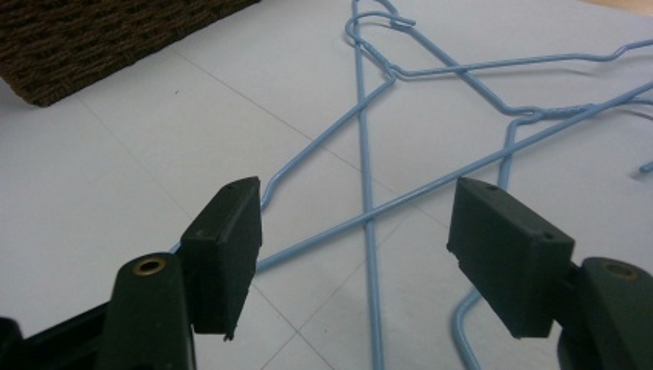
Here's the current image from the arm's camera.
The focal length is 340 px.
**Estimate depth: the spot at (117, 113).**
0.265 meters

**Who's closer to the camera, the spot at (145, 275) or the spot at (472, 59)?**
the spot at (145, 275)

**What is the true 3D distance from the spot at (70, 100) to the spot at (145, 275)?**
0.294 meters

**Tell me the distance between the spot at (472, 59) and the spot at (117, 113).**
0.290 meters

